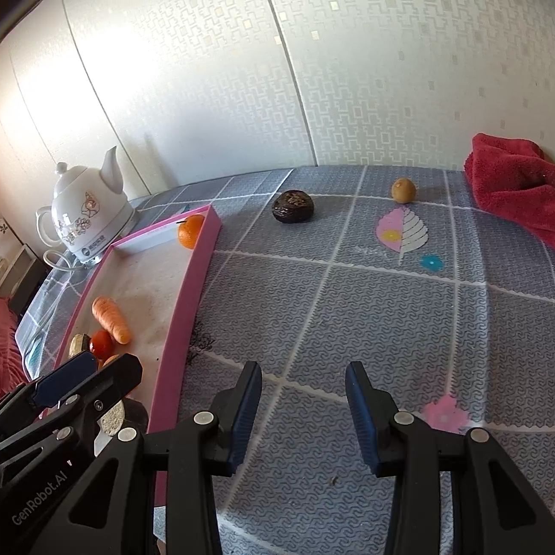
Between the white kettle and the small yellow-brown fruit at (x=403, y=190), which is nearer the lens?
The small yellow-brown fruit.
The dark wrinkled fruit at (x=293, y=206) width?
Approximately 0.044 meters.
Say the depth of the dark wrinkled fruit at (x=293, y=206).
Approximately 0.246 meters.
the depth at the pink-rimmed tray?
Approximately 0.207 meters.
